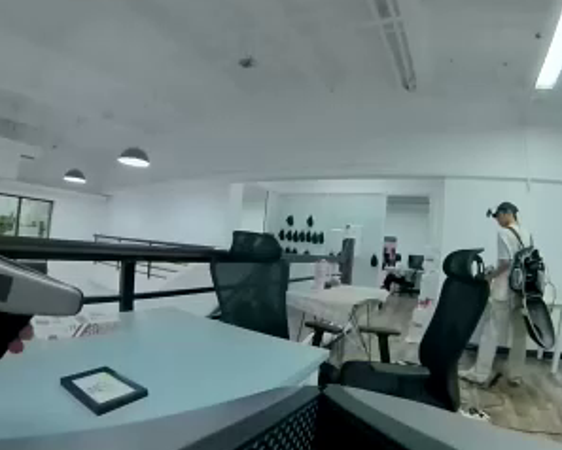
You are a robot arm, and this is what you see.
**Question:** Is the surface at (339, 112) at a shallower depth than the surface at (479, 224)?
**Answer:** no

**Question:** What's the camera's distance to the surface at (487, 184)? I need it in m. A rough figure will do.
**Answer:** 3.0m

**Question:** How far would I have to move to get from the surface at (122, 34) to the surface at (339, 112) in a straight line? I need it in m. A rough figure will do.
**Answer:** 3.2m

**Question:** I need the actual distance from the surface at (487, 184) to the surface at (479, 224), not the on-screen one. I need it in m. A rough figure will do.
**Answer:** 0.5m

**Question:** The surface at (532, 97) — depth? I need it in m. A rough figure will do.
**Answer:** 2.7m

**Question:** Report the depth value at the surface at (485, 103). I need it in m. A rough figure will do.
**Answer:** 3.1m

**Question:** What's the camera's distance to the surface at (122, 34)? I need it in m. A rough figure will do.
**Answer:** 3.3m

